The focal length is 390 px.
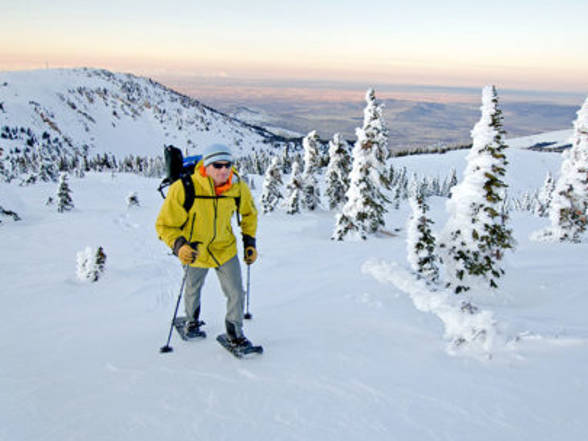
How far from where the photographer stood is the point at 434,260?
14230 millimetres

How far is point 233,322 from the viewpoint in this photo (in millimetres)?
5329

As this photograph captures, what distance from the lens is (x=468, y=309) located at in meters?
5.39

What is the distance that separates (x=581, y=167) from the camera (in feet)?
81.0

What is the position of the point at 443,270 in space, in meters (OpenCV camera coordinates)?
(5.85, 1.97, 14.88)

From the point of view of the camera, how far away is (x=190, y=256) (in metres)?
4.88

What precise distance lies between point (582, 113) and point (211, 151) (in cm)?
2943

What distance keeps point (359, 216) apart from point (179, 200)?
25.1 meters

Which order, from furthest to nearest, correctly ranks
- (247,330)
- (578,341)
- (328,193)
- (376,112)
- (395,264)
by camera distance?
1. (328,193)
2. (376,112)
3. (395,264)
4. (247,330)
5. (578,341)

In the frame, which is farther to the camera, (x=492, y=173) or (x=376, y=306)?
(x=492, y=173)

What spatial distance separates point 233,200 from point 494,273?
1127 cm

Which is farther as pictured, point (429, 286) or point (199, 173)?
point (429, 286)

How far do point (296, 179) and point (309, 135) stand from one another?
5247 mm

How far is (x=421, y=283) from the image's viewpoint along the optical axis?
850 cm

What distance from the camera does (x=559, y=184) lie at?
85.3ft

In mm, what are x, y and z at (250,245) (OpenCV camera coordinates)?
(-616, 362, 5721)

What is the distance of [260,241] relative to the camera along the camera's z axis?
21.5 meters

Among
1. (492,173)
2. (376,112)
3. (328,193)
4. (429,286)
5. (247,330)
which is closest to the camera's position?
(247,330)

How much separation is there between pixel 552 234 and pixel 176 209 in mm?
28337

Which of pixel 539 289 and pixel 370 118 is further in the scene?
pixel 370 118

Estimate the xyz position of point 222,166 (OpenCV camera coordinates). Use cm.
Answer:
(-89, -69, 503)

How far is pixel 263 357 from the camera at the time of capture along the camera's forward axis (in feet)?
17.3

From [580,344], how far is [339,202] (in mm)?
41029
